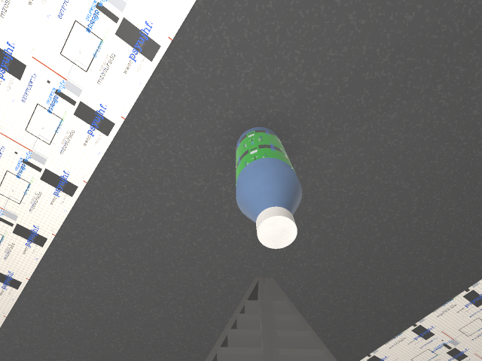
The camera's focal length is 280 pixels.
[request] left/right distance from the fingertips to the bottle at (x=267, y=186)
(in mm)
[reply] right by 9 millimeters
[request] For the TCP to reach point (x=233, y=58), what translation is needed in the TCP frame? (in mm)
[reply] left by 25 millimeters, up by 109 millimeters, forward by 251 millimeters
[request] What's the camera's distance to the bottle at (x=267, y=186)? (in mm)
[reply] 232 millimeters
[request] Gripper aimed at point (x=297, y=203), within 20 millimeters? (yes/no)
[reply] no
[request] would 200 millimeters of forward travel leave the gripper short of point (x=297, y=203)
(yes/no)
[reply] no
